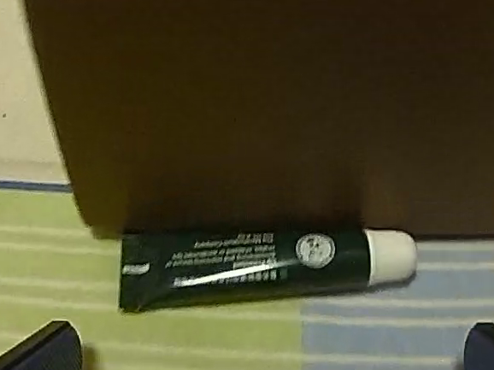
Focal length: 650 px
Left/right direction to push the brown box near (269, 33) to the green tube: left.
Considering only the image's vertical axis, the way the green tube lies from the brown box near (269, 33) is down.
